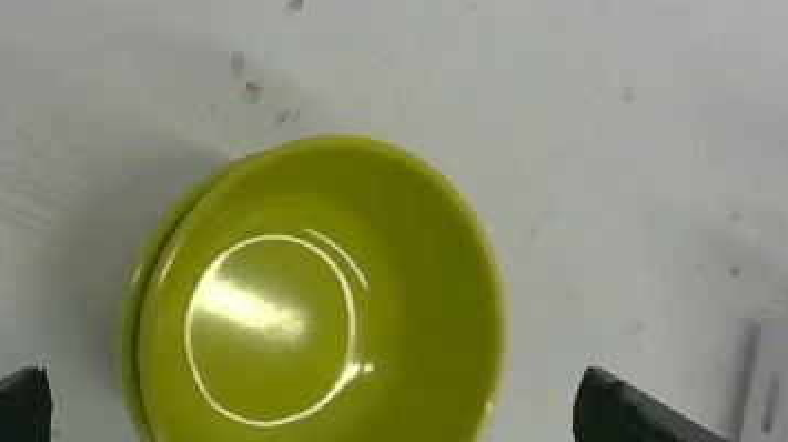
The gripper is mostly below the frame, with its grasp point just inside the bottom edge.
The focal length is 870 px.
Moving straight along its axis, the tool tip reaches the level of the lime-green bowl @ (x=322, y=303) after 10.7 cm.
